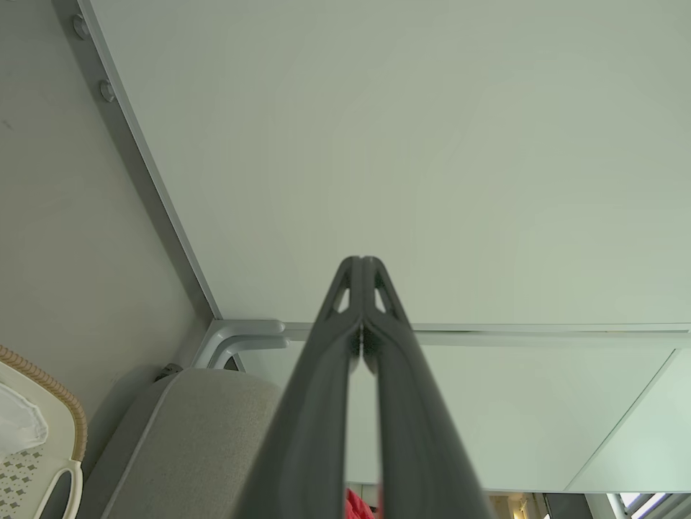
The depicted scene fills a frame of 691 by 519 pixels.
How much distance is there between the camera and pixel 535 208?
659mm

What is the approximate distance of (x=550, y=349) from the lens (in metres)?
0.852

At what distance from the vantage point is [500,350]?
871mm

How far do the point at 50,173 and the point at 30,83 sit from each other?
120mm

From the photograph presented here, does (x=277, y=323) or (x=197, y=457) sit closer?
(x=197, y=457)

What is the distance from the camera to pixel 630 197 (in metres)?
0.618

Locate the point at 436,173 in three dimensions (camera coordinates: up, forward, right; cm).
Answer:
(15.6, 64.8, 16.6)

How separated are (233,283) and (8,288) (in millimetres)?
445

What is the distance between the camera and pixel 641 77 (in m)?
0.508

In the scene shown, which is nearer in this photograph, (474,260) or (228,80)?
(228,80)

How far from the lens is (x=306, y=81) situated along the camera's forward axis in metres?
0.580

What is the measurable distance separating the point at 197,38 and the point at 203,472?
26.39 inches

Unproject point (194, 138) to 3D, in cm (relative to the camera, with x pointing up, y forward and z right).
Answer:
(22.0, 65.3, -27.4)

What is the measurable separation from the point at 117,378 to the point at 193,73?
53.7cm

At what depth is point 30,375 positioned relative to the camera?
1.110 feet

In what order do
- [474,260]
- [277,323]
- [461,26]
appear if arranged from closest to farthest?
[461,26]
[474,260]
[277,323]

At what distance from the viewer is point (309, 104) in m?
0.602

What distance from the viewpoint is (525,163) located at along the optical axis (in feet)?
2.010

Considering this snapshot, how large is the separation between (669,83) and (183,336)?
3.340ft

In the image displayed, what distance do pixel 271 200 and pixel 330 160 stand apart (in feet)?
0.484

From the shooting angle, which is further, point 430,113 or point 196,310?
point 196,310

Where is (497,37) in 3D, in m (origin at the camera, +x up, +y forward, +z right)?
(0.321, 0.511, 0.220)

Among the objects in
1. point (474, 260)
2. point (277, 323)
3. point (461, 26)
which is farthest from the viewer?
point (277, 323)
